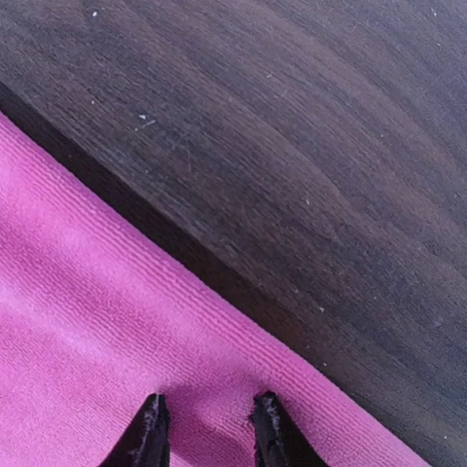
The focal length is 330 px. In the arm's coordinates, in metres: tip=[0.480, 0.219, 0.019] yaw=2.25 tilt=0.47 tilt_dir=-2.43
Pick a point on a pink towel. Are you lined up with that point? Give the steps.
Pink towel: pixel (41, 316)
Where the gripper would land: (212, 404)
Offset right in the picture: about -0.055 m
Offset up in the picture: about 0.029 m
Picture right, in the arm's axes = (cos(yaw), sin(yaw)) = (cos(2.25), sin(2.25)) = (-0.628, 0.778)
Picture up, in the arm's axes = (-sin(yaw), cos(yaw)) = (-0.778, -0.628)
Move = offset right * picture right + offset up * picture up = -0.055 * (-0.628, 0.778) + 0.029 * (-0.778, -0.628) = (0.012, -0.061) m
Goal = tip + move = (0.480, 0.219) + (0.012, -0.061) = (0.492, 0.158) m
Length of the move = sqrt(0.012^2 + (-0.061)^2) = 0.062 m
Lined up (within 0.02 m)? 0.062 >= 0.02, so no
